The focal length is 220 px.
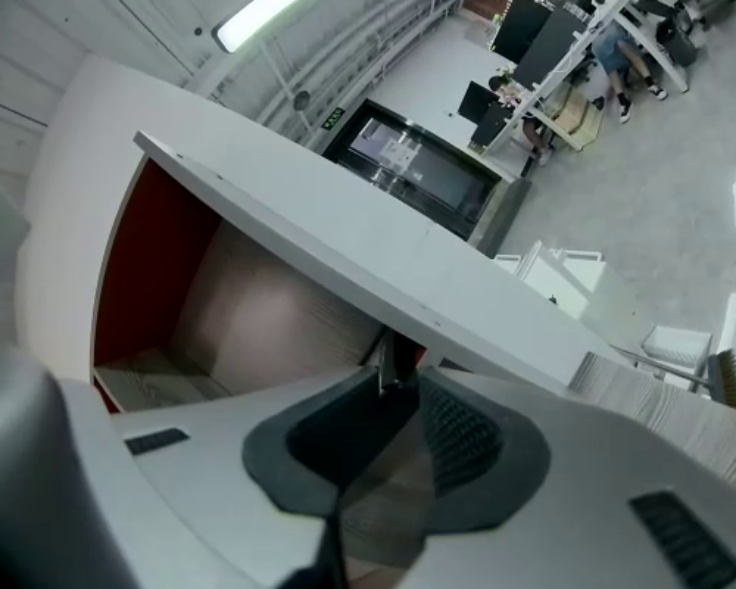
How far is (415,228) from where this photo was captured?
9.09 inches

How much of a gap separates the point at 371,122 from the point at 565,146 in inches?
99.27

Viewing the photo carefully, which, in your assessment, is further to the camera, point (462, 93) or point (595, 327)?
point (462, 93)

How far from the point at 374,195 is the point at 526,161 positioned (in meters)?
3.398

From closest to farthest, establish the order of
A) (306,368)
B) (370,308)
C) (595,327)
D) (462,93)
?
(370,308) → (306,368) → (595,327) → (462,93)

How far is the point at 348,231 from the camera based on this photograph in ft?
0.773

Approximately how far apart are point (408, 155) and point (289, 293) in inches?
119.27

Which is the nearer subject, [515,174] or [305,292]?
[305,292]

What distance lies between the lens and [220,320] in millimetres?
266

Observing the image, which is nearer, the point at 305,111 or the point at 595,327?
the point at 595,327

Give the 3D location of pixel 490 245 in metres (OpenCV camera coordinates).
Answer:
(1.382, -0.532, 2.217)

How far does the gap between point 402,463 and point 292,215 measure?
34.5 cm

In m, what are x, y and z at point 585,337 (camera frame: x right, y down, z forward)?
(0.300, 0.074, 0.229)

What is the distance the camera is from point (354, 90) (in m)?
2.091

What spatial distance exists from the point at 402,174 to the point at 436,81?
1.576 meters

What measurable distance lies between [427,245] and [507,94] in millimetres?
2522

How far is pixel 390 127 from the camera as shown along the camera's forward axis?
251.6 centimetres

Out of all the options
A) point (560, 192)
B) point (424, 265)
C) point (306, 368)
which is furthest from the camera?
point (560, 192)

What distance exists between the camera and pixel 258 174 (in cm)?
23.6

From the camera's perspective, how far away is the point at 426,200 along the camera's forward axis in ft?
8.685

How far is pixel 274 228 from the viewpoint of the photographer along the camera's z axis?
4.56 inches

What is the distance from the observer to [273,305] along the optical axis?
0.838 ft

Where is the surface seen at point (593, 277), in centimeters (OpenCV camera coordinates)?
(59.4, -2.3, 41.5)
